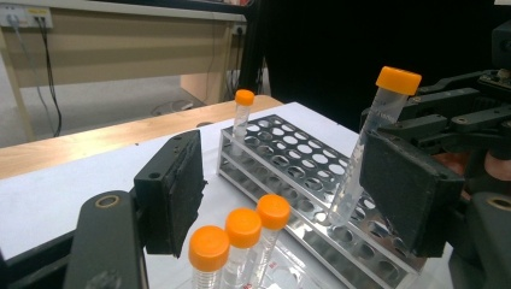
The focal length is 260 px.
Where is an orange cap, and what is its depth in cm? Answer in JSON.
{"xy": [207, 252], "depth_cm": 12.7}
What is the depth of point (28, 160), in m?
0.354
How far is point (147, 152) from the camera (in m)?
0.382
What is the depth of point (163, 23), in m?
1.453
